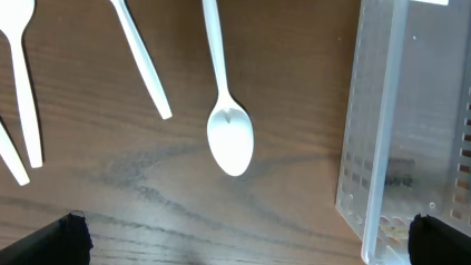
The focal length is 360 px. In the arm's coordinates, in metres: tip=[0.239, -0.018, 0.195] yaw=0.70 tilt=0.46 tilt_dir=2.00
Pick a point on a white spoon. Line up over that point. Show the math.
White spoon: pixel (228, 121)
Spot straight below the gripper: (211, 145)
Offset right in the picture ≈ 0.015 m
Offset up in the picture ≈ 0.019 m
Picture right, in the arm's axes = (cos(yaw), sin(yaw)) = (cos(0.70), sin(0.70)) = (0.765, 0.644)
Picture up, in the arm's axes = (-sin(yaw), cos(yaw)) = (-0.644, 0.765)
Move = offset right × picture right + offset up × picture up = 0.015 × (0.765, 0.644) + 0.019 × (-0.644, 0.765) = (-0.001, 0.024) m
New position = tip + move = (0.239, -0.018) + (-0.001, 0.024) = (0.238, 0.006) m
Length of the move = √((-0.001)² + 0.024²) = 0.024 m
Lined up before the move (within 0.02 m)? 0.024 ≥ 0.02, so no
